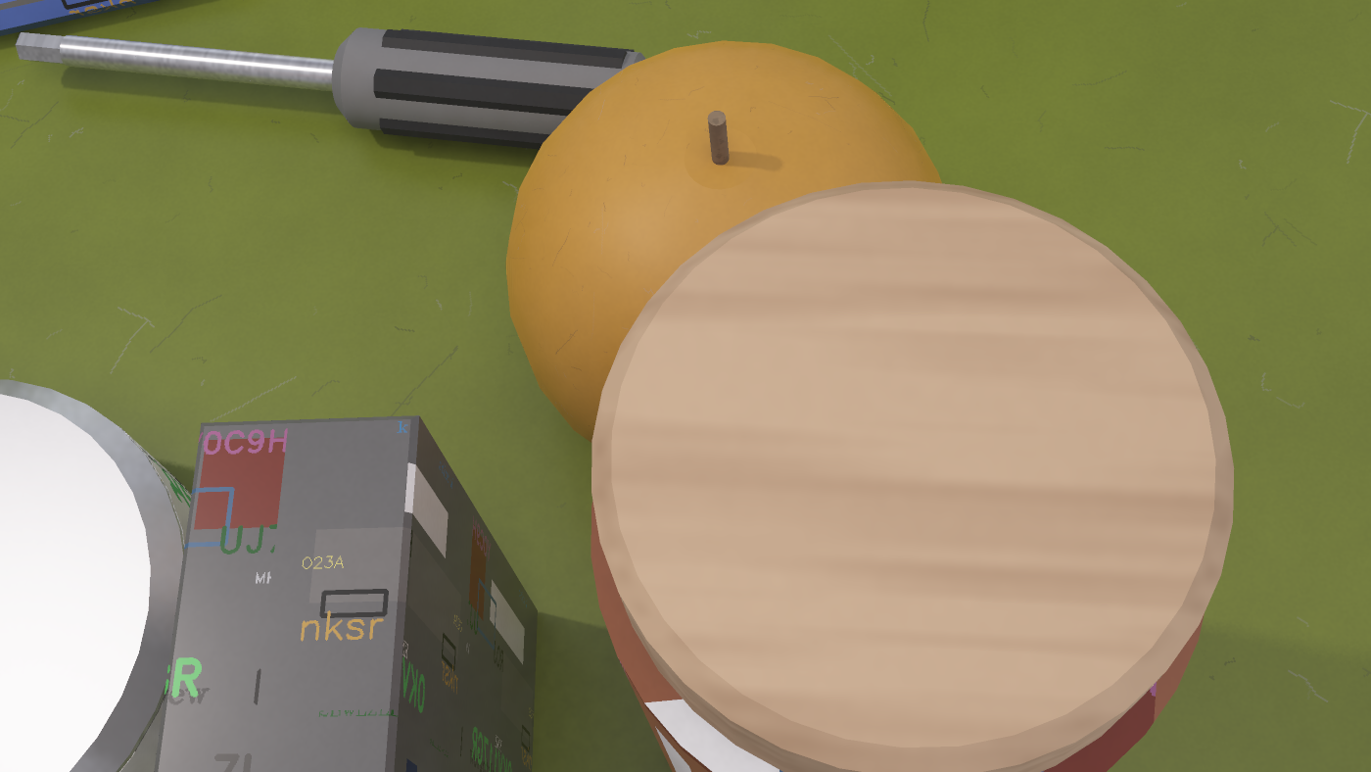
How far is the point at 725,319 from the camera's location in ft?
0.445

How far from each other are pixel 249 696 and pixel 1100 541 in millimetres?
97

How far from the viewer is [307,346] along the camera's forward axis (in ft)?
0.944

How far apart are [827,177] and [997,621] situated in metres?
0.107

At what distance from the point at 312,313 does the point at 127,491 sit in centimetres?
6.2

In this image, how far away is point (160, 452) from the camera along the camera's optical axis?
0.281m

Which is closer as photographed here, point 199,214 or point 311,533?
point 311,533

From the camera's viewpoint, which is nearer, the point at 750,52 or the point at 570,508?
the point at 750,52

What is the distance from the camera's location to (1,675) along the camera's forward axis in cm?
22.9

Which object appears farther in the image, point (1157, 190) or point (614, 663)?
point (1157, 190)

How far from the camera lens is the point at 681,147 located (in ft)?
0.720

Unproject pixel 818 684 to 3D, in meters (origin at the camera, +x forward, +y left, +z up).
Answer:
(0.122, -0.011, -0.024)

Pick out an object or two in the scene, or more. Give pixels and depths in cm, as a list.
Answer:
- jar (907, 492): 12.8 cm

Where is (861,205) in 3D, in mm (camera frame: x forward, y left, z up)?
(139, -16, 17)

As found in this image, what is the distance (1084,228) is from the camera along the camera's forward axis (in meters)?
0.286

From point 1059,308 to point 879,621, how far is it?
0.108 ft

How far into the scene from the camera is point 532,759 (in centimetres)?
25.2

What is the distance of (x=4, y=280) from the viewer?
299 mm
